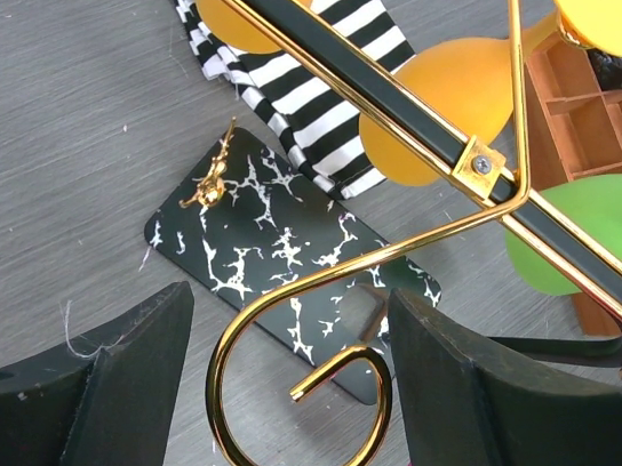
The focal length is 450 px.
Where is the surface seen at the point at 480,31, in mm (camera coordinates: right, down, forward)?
(206, -245, 553)

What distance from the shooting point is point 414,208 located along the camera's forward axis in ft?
1.567

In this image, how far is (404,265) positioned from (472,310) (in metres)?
0.098

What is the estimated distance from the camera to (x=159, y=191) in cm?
40.7

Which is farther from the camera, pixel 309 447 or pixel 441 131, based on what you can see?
pixel 309 447

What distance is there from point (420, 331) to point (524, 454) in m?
0.049

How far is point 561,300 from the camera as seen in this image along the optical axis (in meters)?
0.507

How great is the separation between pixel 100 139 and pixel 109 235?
8.9 centimetres

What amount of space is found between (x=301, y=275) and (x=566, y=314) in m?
0.314

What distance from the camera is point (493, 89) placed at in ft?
0.848

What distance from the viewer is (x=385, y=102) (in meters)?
0.160

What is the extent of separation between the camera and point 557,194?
31.2 centimetres

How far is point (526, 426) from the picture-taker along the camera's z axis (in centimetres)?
6.2

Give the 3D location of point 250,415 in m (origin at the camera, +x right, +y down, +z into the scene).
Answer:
(-0.053, 0.161, 0.390)

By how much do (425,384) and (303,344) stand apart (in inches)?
11.78

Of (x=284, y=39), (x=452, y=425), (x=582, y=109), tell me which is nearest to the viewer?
(x=452, y=425)

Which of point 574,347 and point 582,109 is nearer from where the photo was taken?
point 574,347

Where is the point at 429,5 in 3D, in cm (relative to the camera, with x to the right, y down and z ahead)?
(14.0, -27.0, 53.9)

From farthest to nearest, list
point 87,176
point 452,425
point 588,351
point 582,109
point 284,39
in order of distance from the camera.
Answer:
point 582,109, point 87,176, point 588,351, point 284,39, point 452,425

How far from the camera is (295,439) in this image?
15.63 inches

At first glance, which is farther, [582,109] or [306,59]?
[582,109]

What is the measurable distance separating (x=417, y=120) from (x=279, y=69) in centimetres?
32.7

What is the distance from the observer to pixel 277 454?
1.280 ft
